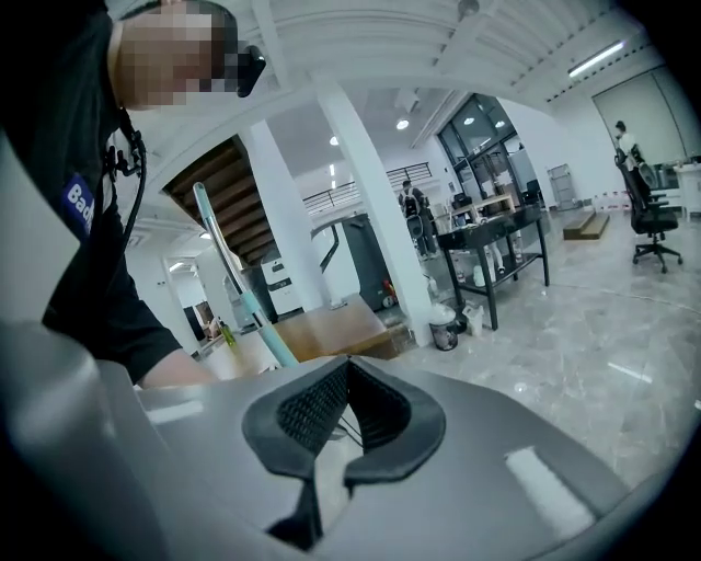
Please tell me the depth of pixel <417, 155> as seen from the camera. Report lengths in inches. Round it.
~243 in
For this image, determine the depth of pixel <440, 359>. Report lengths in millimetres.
~1092 mm
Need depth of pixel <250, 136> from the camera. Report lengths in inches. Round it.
~49 in
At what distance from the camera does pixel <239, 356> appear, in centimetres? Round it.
~64 cm
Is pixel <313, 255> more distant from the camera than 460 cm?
Nope
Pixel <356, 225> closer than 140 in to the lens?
Yep
